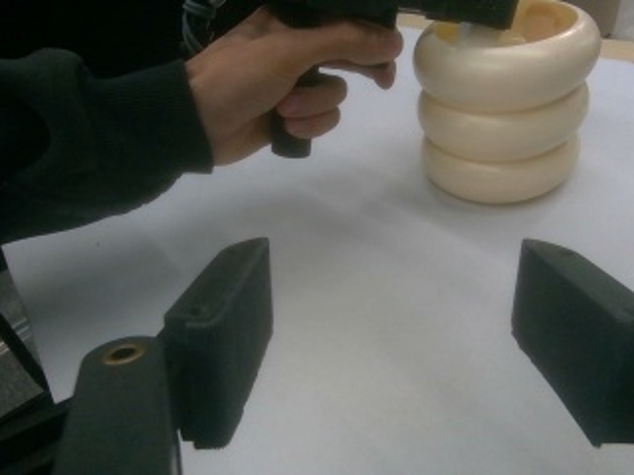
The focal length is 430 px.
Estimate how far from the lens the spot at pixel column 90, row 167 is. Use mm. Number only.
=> 227
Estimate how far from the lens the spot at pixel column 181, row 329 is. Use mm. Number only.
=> 70
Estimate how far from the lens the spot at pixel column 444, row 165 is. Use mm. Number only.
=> 278
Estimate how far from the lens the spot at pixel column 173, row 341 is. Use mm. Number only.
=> 71
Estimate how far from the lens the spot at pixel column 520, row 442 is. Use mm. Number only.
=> 171
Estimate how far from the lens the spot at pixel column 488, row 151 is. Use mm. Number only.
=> 246
